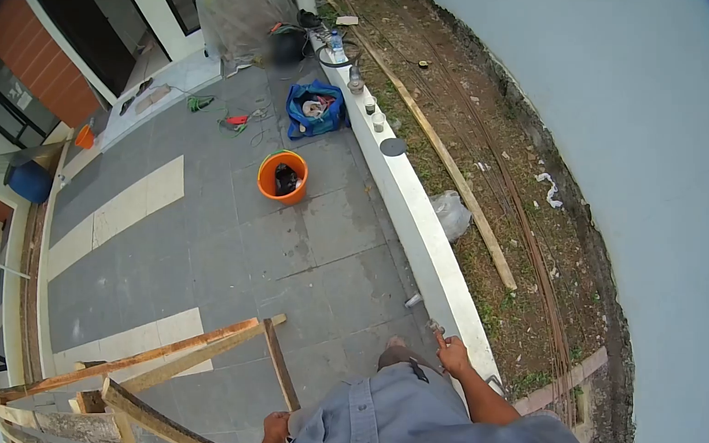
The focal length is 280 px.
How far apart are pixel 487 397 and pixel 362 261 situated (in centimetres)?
112.5

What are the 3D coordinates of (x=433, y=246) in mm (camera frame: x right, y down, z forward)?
(308, 94, 1074)

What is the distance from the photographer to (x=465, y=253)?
1.35 meters

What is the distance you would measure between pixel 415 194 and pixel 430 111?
2.819ft

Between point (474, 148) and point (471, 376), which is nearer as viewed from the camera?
point (471, 376)

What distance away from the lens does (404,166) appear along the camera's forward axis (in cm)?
122.4

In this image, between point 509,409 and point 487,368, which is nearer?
point 509,409

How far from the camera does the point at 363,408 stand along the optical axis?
0.32 metres

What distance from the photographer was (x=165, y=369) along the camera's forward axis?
0.52 m

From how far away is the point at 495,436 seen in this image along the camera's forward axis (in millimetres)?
211

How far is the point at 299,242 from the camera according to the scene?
1.57 m

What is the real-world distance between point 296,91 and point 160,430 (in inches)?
72.48

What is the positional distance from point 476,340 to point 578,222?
1.04 m

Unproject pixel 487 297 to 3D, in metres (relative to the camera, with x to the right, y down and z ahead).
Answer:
(0.645, 0.357, 1.228)

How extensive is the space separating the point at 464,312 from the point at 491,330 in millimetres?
340

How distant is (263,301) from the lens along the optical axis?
1.45 m

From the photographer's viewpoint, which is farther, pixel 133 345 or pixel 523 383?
pixel 133 345

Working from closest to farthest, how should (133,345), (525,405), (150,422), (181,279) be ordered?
1. (150,422)
2. (525,405)
3. (133,345)
4. (181,279)

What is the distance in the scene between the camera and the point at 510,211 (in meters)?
1.41

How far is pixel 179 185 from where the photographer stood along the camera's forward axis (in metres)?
1.74

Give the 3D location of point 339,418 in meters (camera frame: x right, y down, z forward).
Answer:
(-0.020, 0.257, 0.306)

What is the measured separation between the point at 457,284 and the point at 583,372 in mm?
1022

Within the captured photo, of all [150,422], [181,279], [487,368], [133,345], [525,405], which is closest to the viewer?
[150,422]
